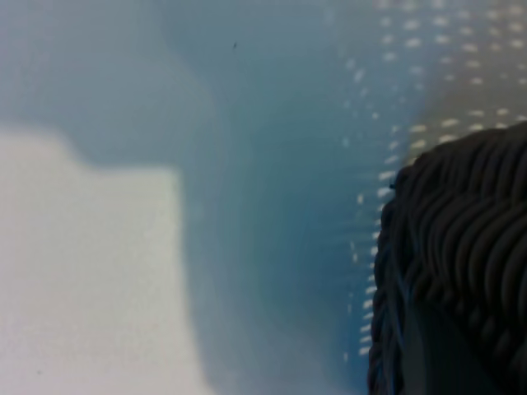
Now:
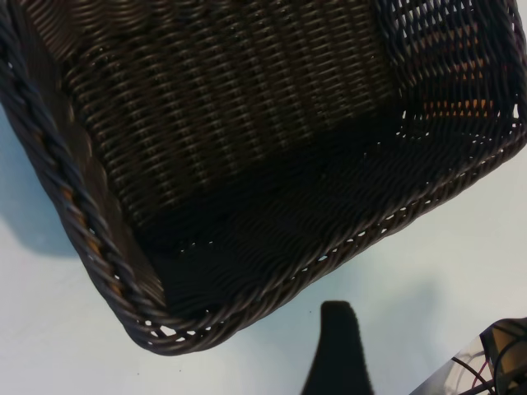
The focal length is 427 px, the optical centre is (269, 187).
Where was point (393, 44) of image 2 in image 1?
out of view
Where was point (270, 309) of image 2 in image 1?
out of view
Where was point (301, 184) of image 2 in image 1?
out of view
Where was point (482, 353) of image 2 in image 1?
out of view
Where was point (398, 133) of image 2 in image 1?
out of view
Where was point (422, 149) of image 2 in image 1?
out of view
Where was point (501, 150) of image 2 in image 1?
out of view
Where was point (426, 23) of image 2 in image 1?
out of view
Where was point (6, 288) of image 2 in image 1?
out of view
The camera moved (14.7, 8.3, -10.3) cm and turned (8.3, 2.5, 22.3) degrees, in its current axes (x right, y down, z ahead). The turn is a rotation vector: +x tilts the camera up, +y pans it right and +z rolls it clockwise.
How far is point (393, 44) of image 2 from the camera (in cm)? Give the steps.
Same point in image 1: out of view, so can't triangulate
Depth by eye ≈ 29.0 cm
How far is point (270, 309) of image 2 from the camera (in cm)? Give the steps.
Same point in image 1: out of view, so can't triangulate
Depth by eye ≈ 19.1 cm
